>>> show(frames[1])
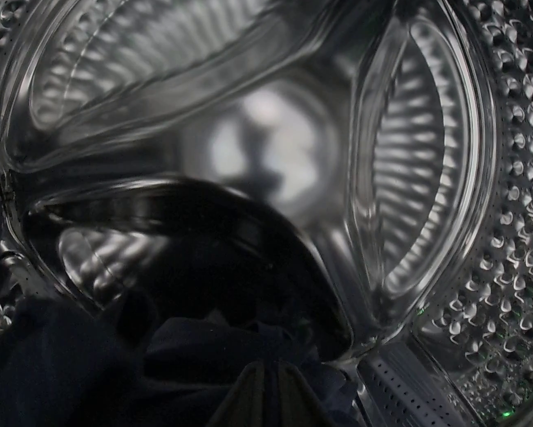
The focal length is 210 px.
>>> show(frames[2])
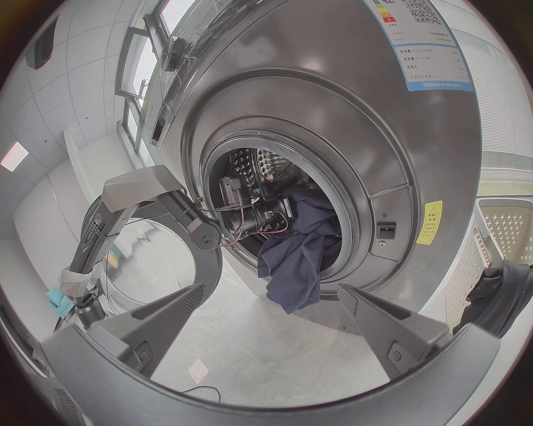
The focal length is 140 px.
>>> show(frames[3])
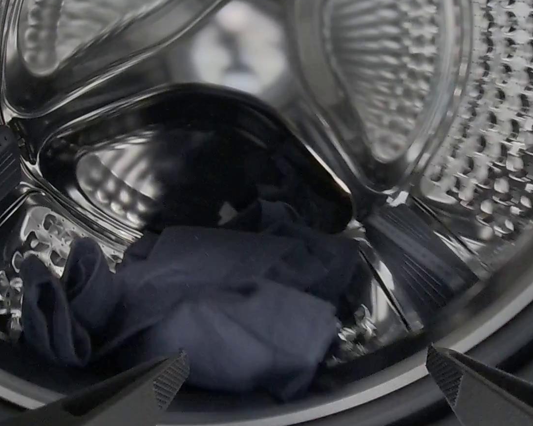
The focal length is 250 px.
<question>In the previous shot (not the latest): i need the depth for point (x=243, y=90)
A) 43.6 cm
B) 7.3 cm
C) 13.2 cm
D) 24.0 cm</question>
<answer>C</answer>
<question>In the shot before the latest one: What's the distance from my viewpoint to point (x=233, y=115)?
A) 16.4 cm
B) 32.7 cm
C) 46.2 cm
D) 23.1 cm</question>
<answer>A</answer>
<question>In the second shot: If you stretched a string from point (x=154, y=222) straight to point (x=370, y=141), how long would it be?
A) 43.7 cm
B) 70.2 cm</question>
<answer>A</answer>
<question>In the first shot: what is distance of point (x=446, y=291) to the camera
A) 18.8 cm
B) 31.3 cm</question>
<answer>A</answer>
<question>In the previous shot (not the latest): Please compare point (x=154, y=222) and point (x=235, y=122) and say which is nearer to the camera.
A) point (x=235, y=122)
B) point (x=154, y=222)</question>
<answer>A</answer>
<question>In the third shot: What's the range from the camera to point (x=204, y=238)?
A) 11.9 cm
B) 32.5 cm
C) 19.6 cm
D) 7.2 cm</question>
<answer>C</answer>
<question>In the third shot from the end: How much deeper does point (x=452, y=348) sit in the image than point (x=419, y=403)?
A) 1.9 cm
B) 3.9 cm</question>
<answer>B</answer>
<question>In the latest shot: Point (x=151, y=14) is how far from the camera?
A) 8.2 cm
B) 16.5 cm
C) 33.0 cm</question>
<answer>B</answer>
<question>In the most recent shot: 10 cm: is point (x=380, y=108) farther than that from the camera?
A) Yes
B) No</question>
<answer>A</answer>
